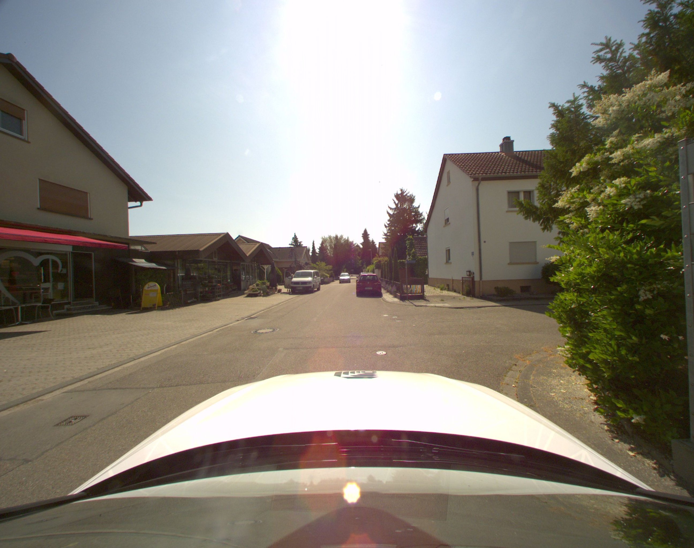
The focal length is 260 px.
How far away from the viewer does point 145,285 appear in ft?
42.2

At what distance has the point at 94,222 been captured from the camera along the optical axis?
12.8 metres

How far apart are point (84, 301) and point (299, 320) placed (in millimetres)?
11594

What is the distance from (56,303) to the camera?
11.1 metres

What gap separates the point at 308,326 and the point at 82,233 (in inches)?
458

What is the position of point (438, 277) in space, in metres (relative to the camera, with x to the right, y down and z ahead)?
(6.94, 0.40, 20.69)

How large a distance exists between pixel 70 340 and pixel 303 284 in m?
14.8

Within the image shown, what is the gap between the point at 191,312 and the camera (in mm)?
11961

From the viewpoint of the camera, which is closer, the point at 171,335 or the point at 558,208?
the point at 558,208

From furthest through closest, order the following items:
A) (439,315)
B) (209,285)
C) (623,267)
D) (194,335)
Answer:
(209,285) > (439,315) > (194,335) > (623,267)

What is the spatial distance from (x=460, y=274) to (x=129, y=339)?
15885 millimetres

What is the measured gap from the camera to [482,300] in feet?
40.9

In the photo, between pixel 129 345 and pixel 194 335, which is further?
pixel 194 335

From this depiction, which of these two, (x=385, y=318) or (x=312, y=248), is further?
(x=312, y=248)

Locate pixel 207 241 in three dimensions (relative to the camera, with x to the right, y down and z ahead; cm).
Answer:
(-968, -205, 1747)

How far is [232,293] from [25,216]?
40.2 feet

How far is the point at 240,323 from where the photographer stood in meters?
9.12

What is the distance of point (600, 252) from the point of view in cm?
235

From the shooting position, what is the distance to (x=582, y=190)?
10.5 feet

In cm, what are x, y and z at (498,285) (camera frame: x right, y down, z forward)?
(796, 69, 1408)

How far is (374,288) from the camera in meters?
17.3

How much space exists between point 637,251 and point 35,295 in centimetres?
1839

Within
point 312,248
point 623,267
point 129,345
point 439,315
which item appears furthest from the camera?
point 312,248
